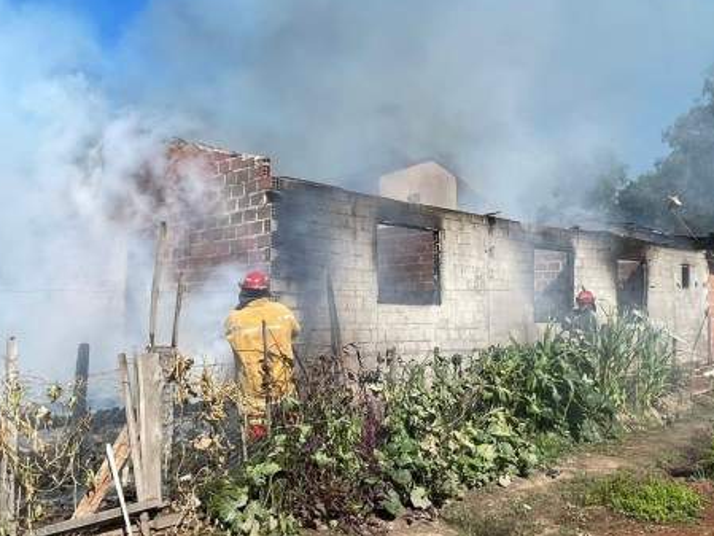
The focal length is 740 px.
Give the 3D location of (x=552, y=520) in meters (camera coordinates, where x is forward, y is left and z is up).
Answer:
(5.90, -1.56, -2.02)

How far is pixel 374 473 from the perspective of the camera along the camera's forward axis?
19.3 feet

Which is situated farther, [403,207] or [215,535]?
[403,207]

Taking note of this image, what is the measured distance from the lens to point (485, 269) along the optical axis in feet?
36.3

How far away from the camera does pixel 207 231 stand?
30.4 feet

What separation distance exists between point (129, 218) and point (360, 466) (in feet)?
20.1

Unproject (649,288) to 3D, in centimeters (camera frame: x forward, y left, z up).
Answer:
(1466, -585, -41)

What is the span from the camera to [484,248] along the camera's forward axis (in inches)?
435

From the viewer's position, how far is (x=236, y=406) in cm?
590

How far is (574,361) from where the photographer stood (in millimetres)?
9079

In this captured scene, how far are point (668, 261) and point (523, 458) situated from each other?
32.7 ft

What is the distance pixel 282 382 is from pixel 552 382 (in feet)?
12.4

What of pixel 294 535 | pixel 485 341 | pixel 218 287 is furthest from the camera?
pixel 485 341

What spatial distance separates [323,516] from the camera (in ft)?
18.3

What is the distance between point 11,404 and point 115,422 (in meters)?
2.32

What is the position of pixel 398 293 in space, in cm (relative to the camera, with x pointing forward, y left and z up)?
(1107, -62, -38)

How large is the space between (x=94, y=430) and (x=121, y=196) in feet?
15.4

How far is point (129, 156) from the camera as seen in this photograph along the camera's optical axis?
10.4 m

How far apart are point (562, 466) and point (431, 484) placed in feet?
6.33

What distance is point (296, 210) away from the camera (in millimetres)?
8714

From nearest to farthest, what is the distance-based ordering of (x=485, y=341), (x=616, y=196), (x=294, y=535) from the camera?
(x=294, y=535)
(x=485, y=341)
(x=616, y=196)

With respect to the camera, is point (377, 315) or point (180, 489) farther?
point (377, 315)

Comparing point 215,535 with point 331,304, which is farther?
point 331,304
